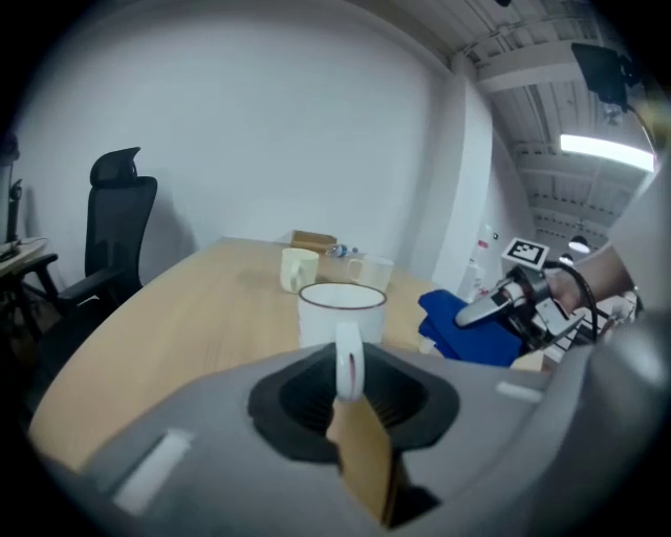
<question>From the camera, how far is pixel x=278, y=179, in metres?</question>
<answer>Close to 0.73 metres.</answer>
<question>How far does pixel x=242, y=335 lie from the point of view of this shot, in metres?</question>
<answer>Pixel x=242, y=335 sits about 0.20 metres away.</answer>
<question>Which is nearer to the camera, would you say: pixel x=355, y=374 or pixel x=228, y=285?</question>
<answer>Pretty sure it's pixel x=355, y=374.</answer>
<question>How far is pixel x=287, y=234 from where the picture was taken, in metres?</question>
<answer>Somewhere near 0.84 metres.</answer>
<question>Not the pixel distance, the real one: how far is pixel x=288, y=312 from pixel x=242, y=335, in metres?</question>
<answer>I'd say 0.10 metres.</answer>
